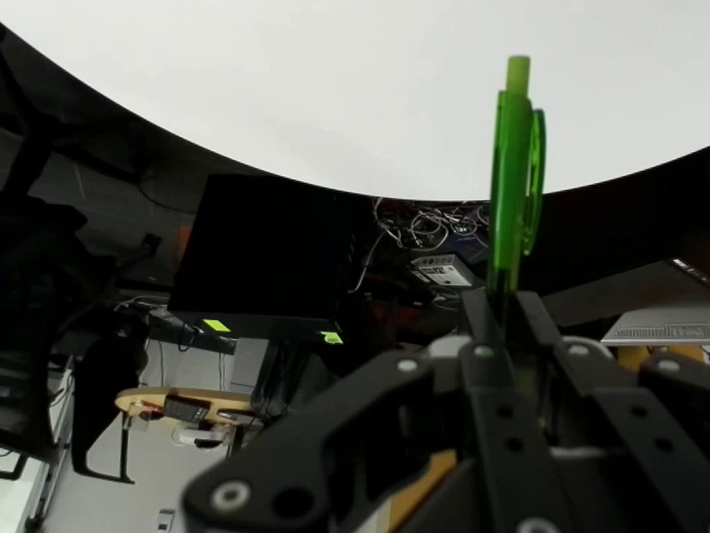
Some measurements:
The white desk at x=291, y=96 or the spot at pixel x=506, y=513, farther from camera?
white desk at x=291, y=96

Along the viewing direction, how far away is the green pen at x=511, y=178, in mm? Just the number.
150

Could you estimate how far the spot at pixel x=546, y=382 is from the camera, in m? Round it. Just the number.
0.13

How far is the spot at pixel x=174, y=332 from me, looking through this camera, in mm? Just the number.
3598

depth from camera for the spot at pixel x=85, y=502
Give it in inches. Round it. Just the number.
135

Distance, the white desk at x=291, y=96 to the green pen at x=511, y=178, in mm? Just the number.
301

